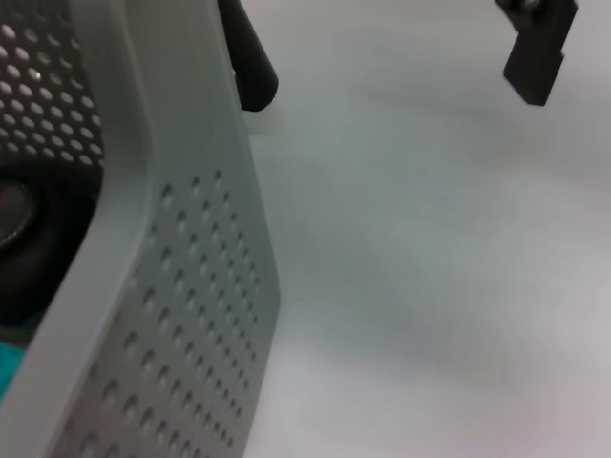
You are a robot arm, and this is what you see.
Of the pair the point at (x=604, y=198) and the point at (x=40, y=59), the one farther out is the point at (x=604, y=198).
The distance of the point at (x=514, y=173) from the point at (x=552, y=111) is about 1.8 in.
The point at (x=514, y=173) appears at a camera distance of 11.2 in.
The point at (x=552, y=111) has a depth from the camera of 11.9 in.
In this image, the depth of the point at (x=115, y=429) is roughly 4.5 in.
The distance between the lens and the point at (x=325, y=280) is 10.4 in.
The distance from the point at (x=325, y=280) to the point at (x=89, y=120) is 4.8 in.
